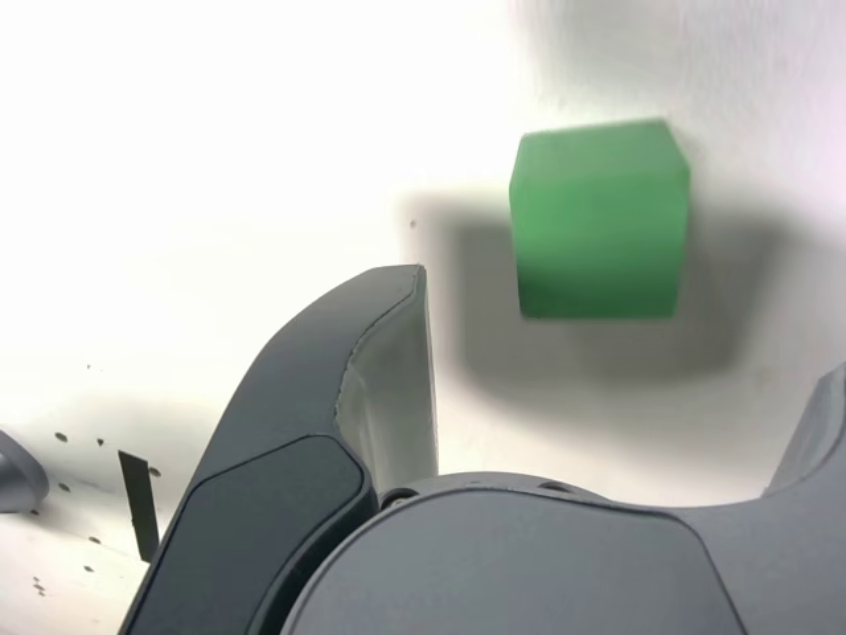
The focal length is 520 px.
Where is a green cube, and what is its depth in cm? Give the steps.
Pixel: (602, 218)
Endpoints: (512, 219), (689, 219)
Size in the image = 689 − 512 = 177 px
Real size ≈ 3.9 cm
Depth = focal length × real size / size in the image = 520 × 3.9 / 177 = 11.5 cm
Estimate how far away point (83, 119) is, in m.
0.188
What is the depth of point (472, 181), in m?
0.167
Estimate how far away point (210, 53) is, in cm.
16.2
